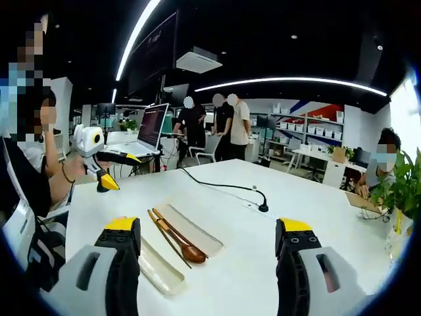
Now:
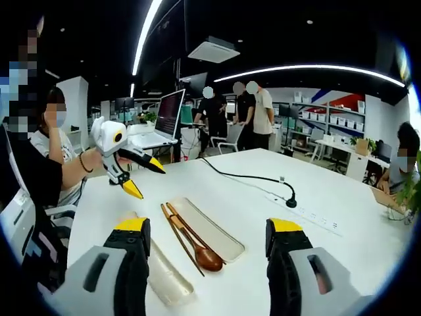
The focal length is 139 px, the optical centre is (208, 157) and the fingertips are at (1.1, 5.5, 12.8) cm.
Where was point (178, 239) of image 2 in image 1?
[165, 238]
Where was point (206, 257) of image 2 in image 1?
[191, 252]
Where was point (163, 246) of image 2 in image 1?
[153, 243]
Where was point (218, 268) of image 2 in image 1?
[202, 261]
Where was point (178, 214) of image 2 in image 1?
[164, 218]
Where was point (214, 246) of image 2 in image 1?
[197, 244]
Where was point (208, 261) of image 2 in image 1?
[194, 256]
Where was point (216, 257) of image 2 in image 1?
[199, 252]
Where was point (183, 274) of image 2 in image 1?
[174, 266]
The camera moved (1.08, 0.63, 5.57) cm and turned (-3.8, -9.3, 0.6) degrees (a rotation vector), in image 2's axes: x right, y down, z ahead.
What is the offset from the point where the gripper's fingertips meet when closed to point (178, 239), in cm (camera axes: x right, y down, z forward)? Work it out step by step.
Match in image 1: (165, 238)
Lens distortion: too large to triangulate
Depth by eye ≈ 25.1 cm
Right of the camera ≈ -6.3 cm
Down from the camera ≈ 17.1 cm
From the fingertips = (right, down, depth) - fingertips = (-6.3, 17.1, 25.1) - (1.1, 5.5, 12.8) = (-7.4, 11.6, 12.3) cm
Between the fingers? no
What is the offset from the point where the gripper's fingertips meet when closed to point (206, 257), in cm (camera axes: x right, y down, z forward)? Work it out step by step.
Match in image 1: (191, 252)
Lens distortion: large, but it mostly cancels out here
Corrected for the turn = (191, 252) rotated by (3.8, 9.3, -0.6) degrees = (215, 239)
Shift in y = 239 - 257 = -18 px
Pixels from centre = 239 - 157 = 82 px
Depth = (focal length · move down - pixels from centre · move ahead) / shift = (139 · 0.63 - 82 · 5.57) / (-18) = (87.57 - 456.74) / (-18) = -369.17 / (-18) = 20.5 cm
Right of the camera ≈ -0.4 cm
Down from the camera ≈ 18.2 cm
From the fingertips = (right, down, depth) - fingertips = (-0.4, 18.2, 20.5) - (1.1, 5.5, 12.8) = (-1.5, 12.7, 7.7) cm
Between the fingers? no
